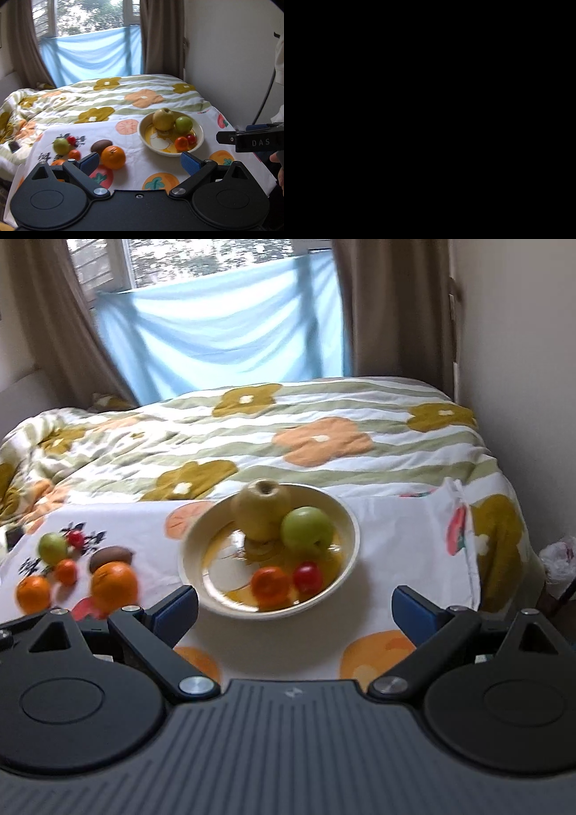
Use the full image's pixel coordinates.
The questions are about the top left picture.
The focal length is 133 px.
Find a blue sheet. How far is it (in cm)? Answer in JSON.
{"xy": [92, 55], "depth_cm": 140.9}
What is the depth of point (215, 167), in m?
0.09
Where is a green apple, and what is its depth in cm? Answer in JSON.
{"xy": [61, 146], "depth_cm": 33.1}
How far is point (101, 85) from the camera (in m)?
1.21
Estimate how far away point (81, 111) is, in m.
0.89
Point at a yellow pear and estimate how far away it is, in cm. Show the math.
Position in the image: (163, 118)
Endpoints: (161, 130), (165, 107)
Size in pixels = sqrt((165 - 161)**2 + (130 - 107)**2) = 23 px
Real size ~ 7.3 cm
Distance = focal length * real size / size in pixels = 133 * 7.3 / 23 = 42.2 cm
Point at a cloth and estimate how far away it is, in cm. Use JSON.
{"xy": [135, 170], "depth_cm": 31.4}
